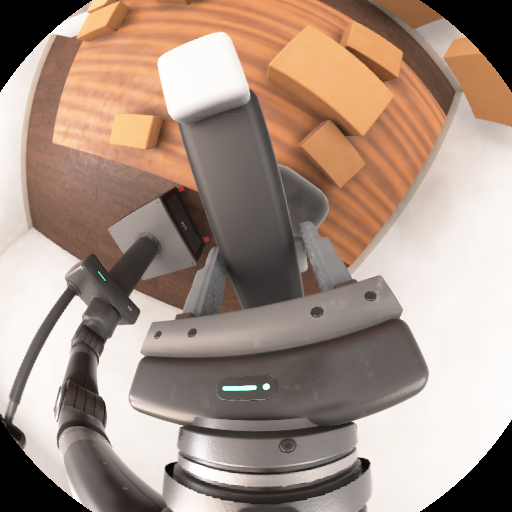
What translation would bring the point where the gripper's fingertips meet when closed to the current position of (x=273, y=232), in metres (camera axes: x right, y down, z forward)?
(0.007, -0.006, -0.029)

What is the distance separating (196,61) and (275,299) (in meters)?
0.182

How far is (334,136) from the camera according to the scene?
29.2cm

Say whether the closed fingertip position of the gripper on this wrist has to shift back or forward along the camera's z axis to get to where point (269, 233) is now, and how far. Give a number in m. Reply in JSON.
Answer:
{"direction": "back", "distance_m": 0.029}

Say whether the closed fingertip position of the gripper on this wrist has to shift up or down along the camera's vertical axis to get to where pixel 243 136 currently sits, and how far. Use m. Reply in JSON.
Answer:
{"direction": "up", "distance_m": 0.064}

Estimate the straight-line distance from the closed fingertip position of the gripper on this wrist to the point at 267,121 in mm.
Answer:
326

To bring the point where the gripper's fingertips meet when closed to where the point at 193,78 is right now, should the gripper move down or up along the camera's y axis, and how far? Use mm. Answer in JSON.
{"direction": "up", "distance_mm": 89}

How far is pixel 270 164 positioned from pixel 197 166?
1.89 inches

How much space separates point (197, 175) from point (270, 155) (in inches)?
1.97

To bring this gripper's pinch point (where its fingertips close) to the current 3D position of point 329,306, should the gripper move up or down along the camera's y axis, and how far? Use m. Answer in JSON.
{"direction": "down", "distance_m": 0.028}

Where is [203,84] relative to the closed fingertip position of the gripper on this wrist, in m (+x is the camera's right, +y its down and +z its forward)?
(-0.034, -0.084, -0.088)

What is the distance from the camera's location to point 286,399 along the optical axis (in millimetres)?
38

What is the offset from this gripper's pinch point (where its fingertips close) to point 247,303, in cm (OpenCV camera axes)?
(-1.3, 5.1, 0.2)

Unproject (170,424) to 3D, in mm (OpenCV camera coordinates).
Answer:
(-671, 1323, 887)

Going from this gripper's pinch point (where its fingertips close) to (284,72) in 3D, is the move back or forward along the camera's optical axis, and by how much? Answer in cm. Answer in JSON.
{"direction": "forward", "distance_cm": 4.2}

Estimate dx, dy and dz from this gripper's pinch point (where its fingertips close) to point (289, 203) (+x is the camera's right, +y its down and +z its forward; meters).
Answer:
(0.060, -0.092, 0.187)

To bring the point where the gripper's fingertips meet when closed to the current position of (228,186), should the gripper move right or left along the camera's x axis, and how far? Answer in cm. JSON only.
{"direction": "left", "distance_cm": 2.3}

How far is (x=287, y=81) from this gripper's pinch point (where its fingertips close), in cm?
32.1

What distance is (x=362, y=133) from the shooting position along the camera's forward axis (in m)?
0.250

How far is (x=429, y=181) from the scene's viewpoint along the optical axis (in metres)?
0.821
